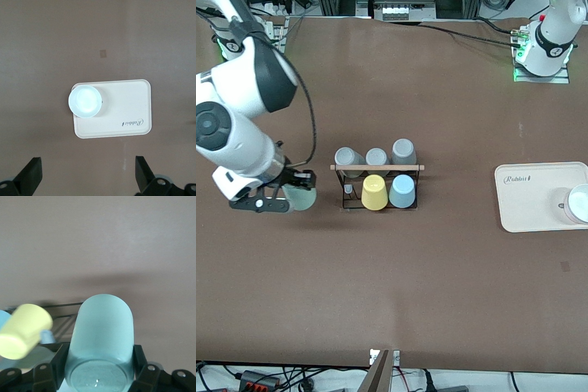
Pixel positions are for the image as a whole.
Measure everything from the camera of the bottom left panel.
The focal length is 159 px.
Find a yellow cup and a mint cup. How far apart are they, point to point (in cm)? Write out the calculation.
Yellow cup: at (20, 331), depth ≈ 25.8 cm
Mint cup: at (102, 339), depth ≈ 12.6 cm
Offset across the image ≈ 14.7 cm
Depth offset = 25.8 - 12.6 = 13.2 cm
Distance = √(offset across the image² + depth offset²) = √(14.7² + 13.2²) = 19.8 cm
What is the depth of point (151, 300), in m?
0.385
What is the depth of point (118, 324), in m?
0.144
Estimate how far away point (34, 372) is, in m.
0.108
